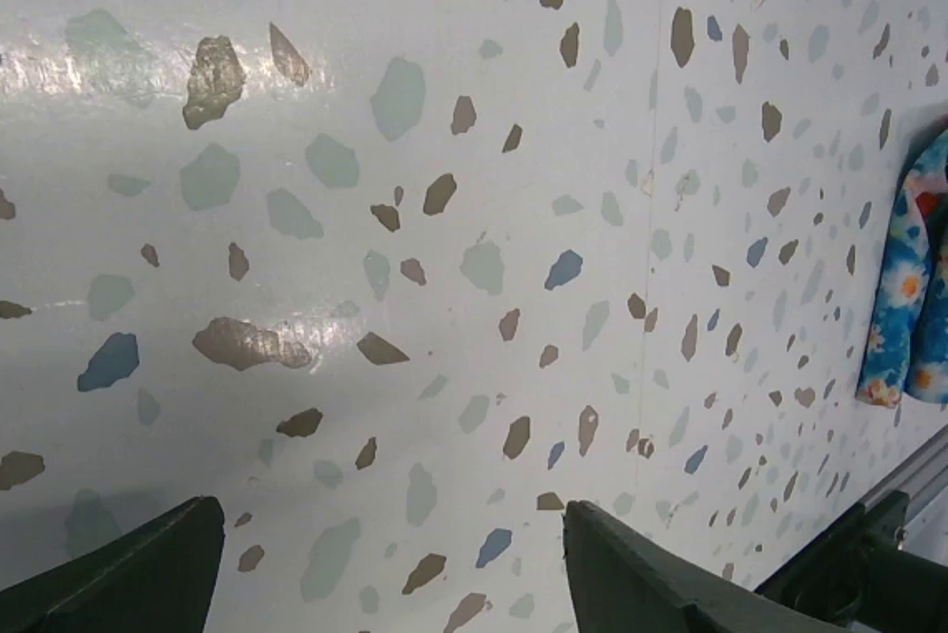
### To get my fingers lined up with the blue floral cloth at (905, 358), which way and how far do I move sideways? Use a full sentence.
Taken left-right from the claw, the blue floral cloth is located 0.316 m right.

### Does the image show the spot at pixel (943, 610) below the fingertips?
Yes.

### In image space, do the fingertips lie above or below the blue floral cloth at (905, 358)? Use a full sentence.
In the image, the fingertips are below the blue floral cloth at (905, 358).

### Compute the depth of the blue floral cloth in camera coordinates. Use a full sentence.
From the lens, the blue floral cloth is about 0.410 m away.

